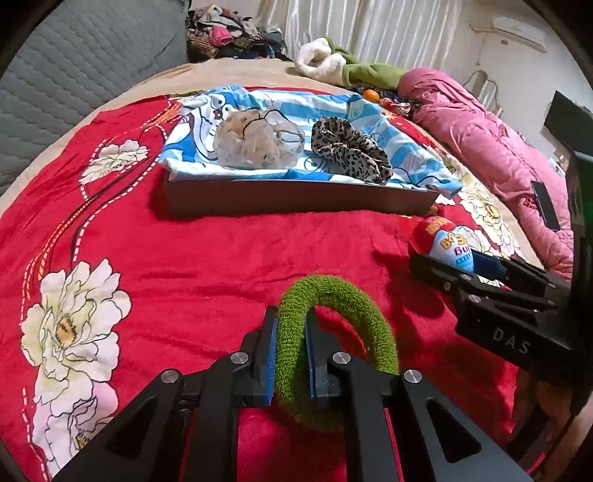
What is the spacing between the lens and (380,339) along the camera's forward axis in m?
0.111

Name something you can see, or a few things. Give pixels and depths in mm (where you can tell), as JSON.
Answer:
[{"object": "red flowered bedspread", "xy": [185, 259], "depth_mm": 158}, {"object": "pink quilt", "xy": [493, 148]}, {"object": "green fuzzy hair tie", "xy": [333, 333]}]

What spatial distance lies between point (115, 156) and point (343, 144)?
0.968ft

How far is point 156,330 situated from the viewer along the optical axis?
119 mm

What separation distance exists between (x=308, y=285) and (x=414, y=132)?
0.516 m

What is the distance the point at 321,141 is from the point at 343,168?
0.049 metres

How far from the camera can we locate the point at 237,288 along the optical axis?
0.152m

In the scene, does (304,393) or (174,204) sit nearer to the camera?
(304,393)

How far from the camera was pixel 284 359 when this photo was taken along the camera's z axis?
0.099 metres

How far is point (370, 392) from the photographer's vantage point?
6.1cm

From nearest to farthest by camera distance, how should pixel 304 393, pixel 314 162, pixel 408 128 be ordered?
pixel 304 393 → pixel 314 162 → pixel 408 128

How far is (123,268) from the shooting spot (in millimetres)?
140

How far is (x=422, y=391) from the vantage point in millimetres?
57

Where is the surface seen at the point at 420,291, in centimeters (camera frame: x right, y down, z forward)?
(10.8, 3.2, 17.2)

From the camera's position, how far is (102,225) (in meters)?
0.156

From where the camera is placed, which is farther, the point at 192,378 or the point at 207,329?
the point at 207,329

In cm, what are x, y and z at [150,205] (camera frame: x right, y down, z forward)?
(-13.7, -4.6, 18.6)

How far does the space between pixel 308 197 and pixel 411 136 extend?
1.187 feet
